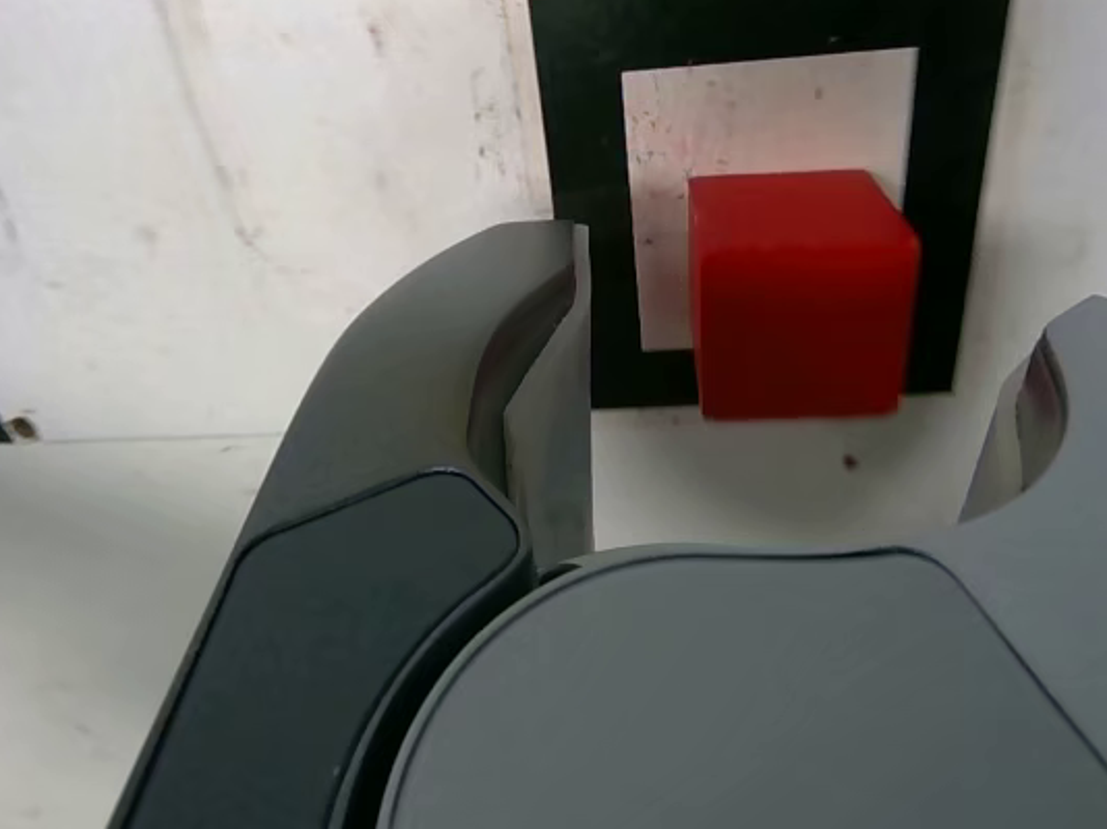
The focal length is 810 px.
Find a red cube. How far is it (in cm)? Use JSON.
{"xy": [803, 258], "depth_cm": 15.0}
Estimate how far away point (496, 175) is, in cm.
19.0
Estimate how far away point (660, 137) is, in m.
0.18
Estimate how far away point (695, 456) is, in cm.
22.8
